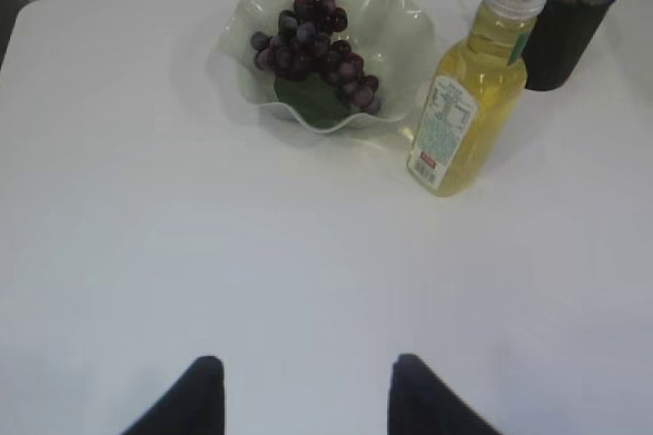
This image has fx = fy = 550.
The end effector points straight at the yellow bottle at (481, 75) after shifting 130 mm right and 47 mm up.
In the pointing direction, the distance still to close between the jaws and the yellow bottle at (481, 75) is 319 mm.
